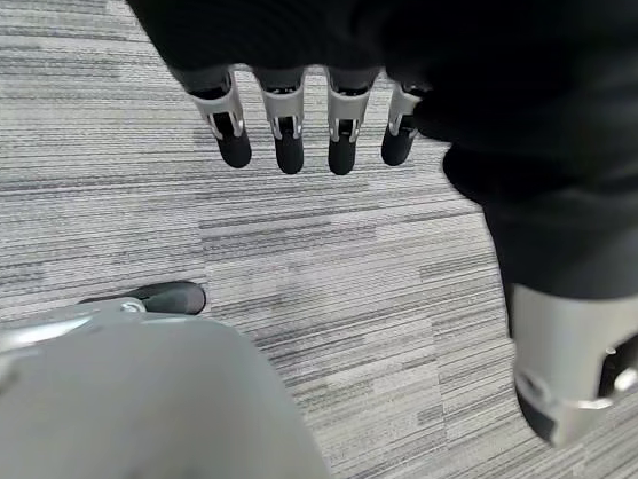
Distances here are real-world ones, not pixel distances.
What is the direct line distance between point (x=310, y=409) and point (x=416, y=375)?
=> Roughly 0.243 metres
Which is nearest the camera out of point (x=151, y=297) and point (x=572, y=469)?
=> Point (x=151, y=297)
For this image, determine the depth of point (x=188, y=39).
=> Roughly 0.079 metres
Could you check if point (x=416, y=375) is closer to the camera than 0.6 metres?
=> No
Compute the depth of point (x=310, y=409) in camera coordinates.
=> Roughly 0.682 metres
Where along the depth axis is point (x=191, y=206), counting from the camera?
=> Roughly 0.603 metres
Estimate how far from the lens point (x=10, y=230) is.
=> Roughly 0.532 metres
